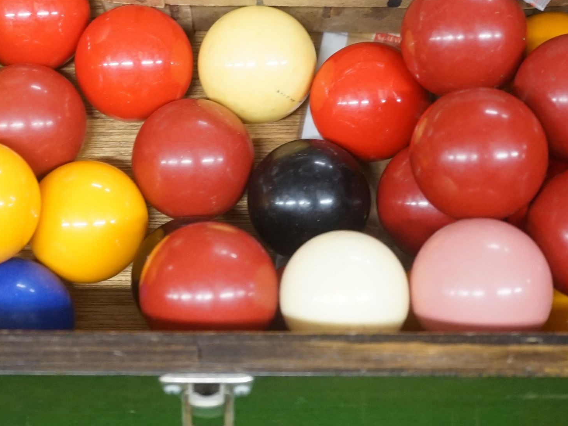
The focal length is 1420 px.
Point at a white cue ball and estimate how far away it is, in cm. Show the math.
Position in the image: (345, 286)
Edge pixels: (281, 284), (409, 287)
Size in pixels = sqrt((409 - 281)^2 + (287 - 284)^2) = 128 px
Physical size ≈ 4.9 cm
Depth = focal length * physical size / size in pixels = 1420 * 4.9 / 128 = 54.4 cm
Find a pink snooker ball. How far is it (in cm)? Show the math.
Position in the image: (481, 279)
Edge pixels: (410, 277), (551, 283)
Size in pixels = sqrt((551 - 410)^2 + (283 - 277)^2) = 141 px
Physical size ≈ 5.3 cm
Depth = focal length * physical size / size in pixels = 1420 * 5.3 / 141 = 53.4 cm
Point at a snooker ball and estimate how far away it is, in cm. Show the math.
Position in the image: (208, 280)
Edge pixels: (139, 281), (276, 280)
Size in pixels = sqrt((276 - 139)^2 + (281 - 280)^2) = 137 px
Physical size ≈ 5.2 cm
Depth = focal length * physical size / size in pixels = 1420 * 5.2 / 137 = 53.9 cm
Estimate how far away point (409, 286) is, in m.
0.553
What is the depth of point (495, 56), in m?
0.575
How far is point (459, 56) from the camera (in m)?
0.572
